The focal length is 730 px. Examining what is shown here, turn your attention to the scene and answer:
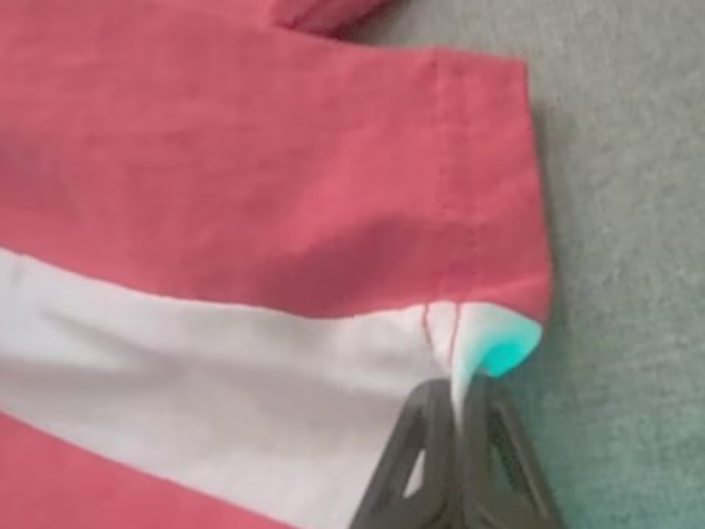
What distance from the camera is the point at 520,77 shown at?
5.52 inches

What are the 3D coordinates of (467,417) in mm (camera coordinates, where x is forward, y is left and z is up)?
(92, -15, -20)

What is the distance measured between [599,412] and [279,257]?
56 millimetres

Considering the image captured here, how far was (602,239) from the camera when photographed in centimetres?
11.8

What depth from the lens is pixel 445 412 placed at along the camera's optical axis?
0.310ft

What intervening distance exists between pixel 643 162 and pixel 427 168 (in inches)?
1.48

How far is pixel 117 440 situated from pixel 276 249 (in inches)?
1.70

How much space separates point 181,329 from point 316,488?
35 millimetres

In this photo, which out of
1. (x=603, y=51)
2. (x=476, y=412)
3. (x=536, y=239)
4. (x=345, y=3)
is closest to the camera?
(x=476, y=412)

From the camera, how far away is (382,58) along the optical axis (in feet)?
0.487

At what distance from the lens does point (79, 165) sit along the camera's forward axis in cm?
13.8

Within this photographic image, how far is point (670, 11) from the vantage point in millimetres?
145

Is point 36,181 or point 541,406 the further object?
point 36,181

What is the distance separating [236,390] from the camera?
0.398 feet

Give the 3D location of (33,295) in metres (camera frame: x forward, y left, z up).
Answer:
(0.141, 0.057, -0.006)

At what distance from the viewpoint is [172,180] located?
5.28 inches

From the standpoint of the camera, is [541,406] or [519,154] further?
[519,154]
